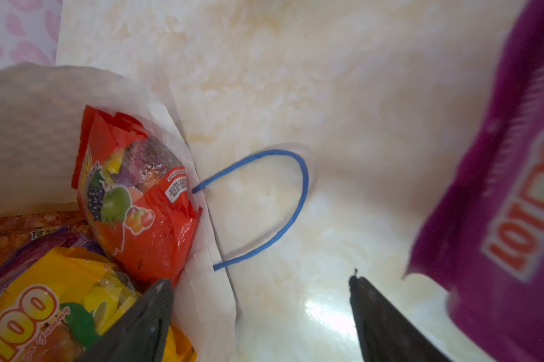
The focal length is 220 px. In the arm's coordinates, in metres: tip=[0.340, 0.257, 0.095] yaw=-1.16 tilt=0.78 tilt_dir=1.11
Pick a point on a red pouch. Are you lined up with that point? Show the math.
Red pouch: at (129, 182)
Spot straight below the gripper: (316, 247)
Offset right in the image ~ -0.162 m
Offset up in the image ~ 0.047 m
Image right, in the arm's axes = (cos(yaw), sin(yaw)) = (cos(-1.16), sin(-1.16)) = (0.399, -0.917)
Image up, in the arm's axes = (-sin(yaw), cos(yaw)) = (0.917, 0.399)
Move = offset right * image right + offset up * image up = -0.162 * (0.399, -0.917) + 0.047 * (0.917, 0.399) = (-0.022, 0.167) m
New position = tip + move = (0.340, 0.257) + (-0.022, 0.167) = (0.318, 0.424) m
Length of the move = sqrt((-0.022)**2 + 0.167**2) = 0.168 m
Lined up (within 0.02 m)? 0.168 >= 0.02, so no
